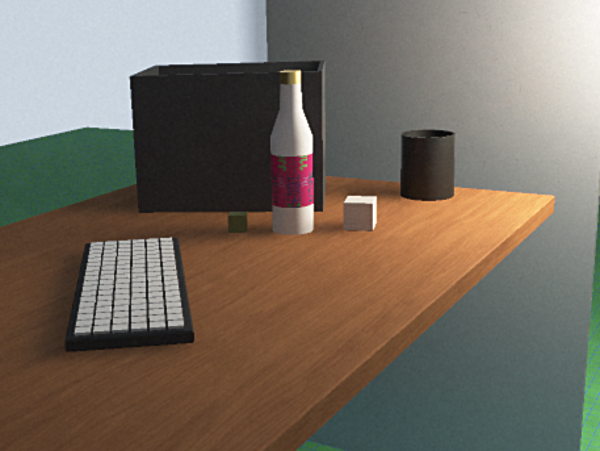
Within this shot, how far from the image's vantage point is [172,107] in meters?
1.390

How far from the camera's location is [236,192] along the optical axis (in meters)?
1.421

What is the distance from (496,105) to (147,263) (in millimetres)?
976

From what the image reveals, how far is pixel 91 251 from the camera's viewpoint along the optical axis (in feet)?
3.820

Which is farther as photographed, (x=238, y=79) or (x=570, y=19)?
(x=570, y=19)

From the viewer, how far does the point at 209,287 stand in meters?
1.071

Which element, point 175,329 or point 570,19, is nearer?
point 175,329

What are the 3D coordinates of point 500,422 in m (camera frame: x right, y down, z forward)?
(0.440, 0.434, 1.996)

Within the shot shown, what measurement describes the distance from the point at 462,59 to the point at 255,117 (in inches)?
24.76

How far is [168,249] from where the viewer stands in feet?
3.851

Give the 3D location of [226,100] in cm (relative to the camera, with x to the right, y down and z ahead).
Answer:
(-11.5, -19.4, 138.4)

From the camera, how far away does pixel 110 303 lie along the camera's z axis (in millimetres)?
970

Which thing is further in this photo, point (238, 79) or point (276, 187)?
point (238, 79)

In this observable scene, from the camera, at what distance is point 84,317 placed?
3.043ft

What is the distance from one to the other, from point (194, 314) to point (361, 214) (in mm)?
397

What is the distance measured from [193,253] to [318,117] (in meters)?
0.319

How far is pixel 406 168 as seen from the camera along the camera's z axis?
1.486 metres
